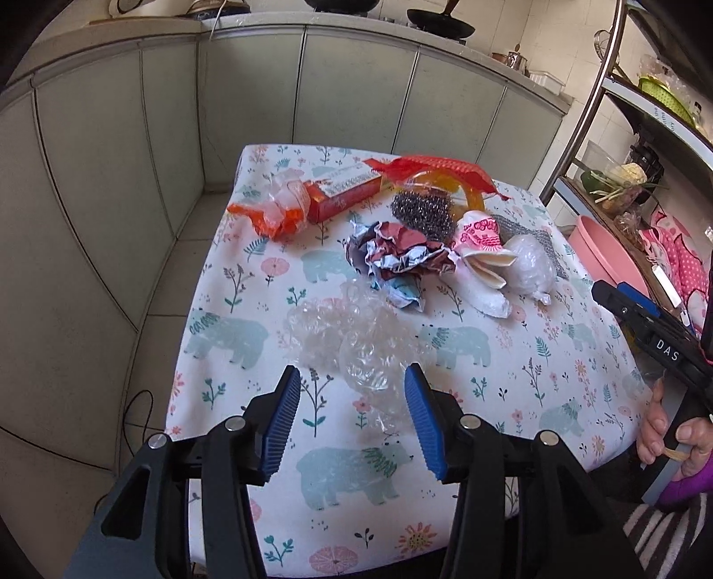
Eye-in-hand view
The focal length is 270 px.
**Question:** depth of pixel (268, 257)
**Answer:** 8.7 in

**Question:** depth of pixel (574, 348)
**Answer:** 8.7 in

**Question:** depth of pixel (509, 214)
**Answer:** 14.4 in

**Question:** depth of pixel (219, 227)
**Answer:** 8.9 in

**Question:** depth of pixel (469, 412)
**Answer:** 6.6 in

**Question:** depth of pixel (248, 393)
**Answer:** 5.9 in

